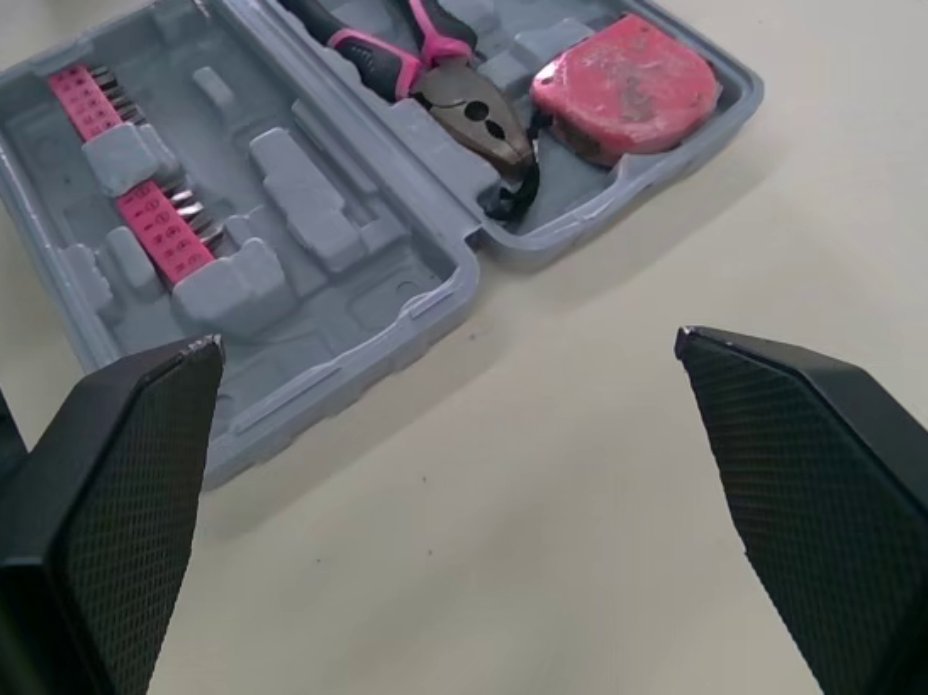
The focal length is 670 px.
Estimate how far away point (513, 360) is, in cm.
21.6
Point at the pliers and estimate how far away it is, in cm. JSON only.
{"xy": [474, 111], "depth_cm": 25.0}
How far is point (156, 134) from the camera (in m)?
0.255
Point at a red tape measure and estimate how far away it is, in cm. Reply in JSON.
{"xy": [623, 83], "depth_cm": 24.0}
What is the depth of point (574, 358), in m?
0.215
